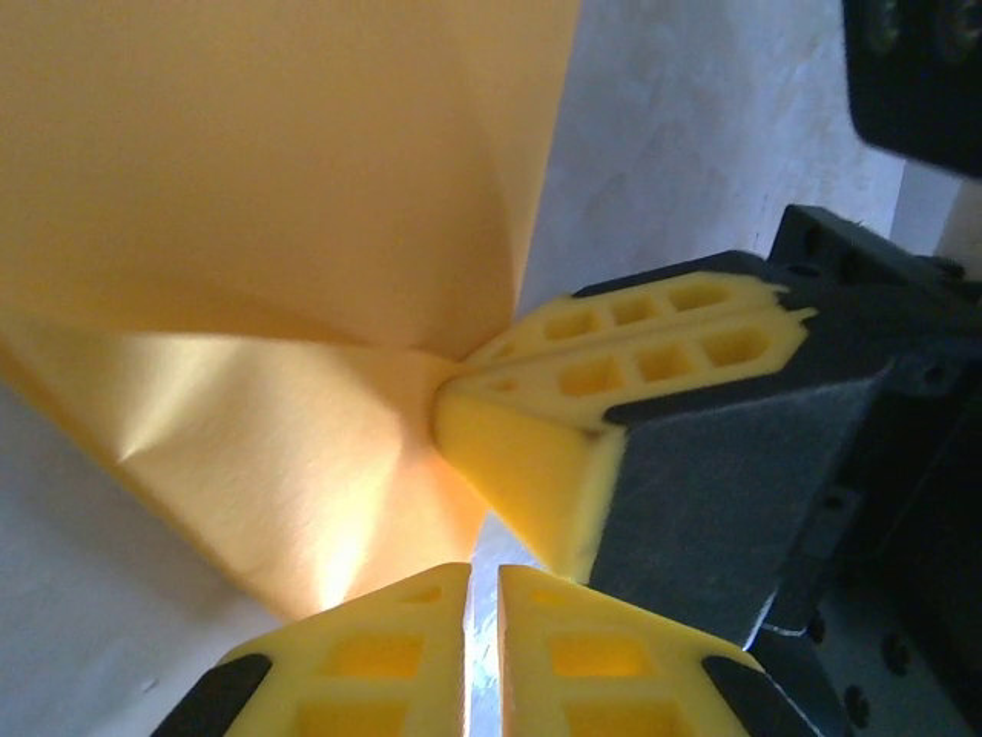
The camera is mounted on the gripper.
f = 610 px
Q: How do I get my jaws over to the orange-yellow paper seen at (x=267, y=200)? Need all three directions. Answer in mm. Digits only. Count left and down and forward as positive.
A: [30, -57, 14]
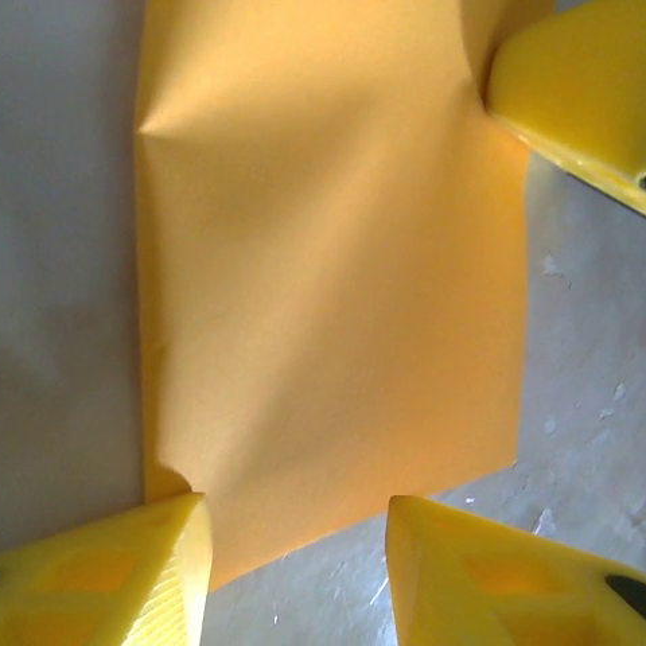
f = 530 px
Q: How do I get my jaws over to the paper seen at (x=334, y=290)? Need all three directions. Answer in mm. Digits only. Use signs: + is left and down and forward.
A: [-7, -34, 24]
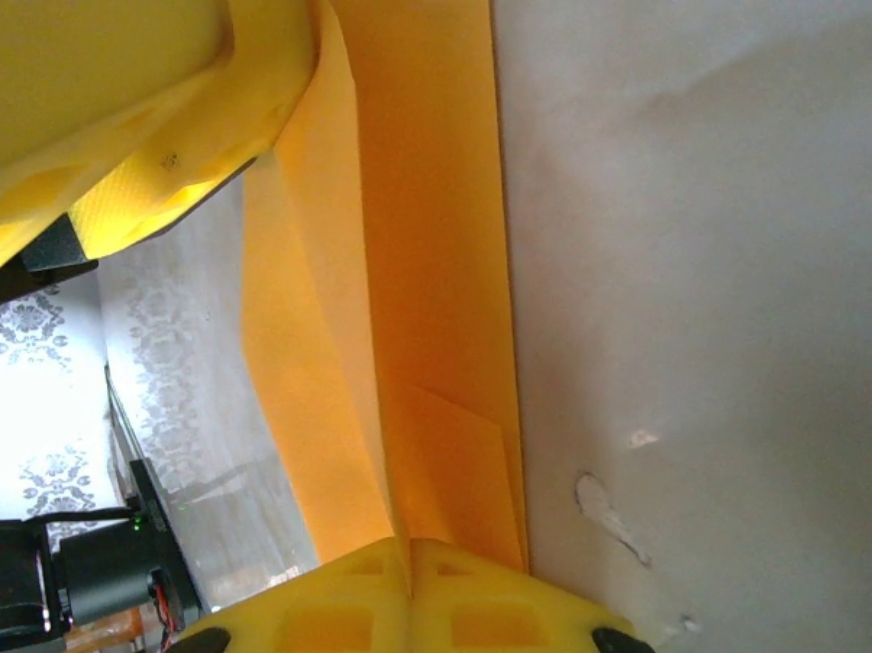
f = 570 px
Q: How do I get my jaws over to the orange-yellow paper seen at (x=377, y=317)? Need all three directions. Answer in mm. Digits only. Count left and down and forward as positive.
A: [6, -37, 18]
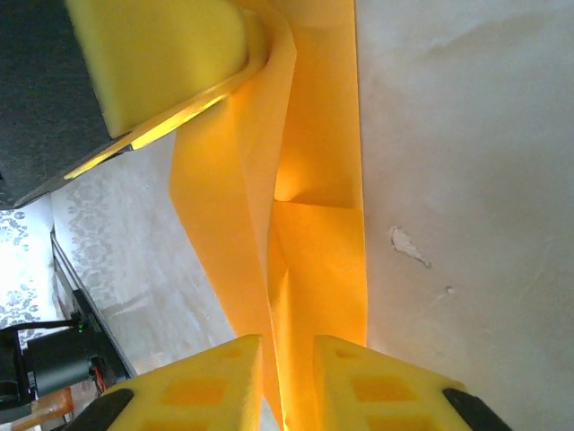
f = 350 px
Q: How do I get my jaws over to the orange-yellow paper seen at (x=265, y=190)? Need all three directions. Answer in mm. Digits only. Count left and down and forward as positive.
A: [8, -27, 50]
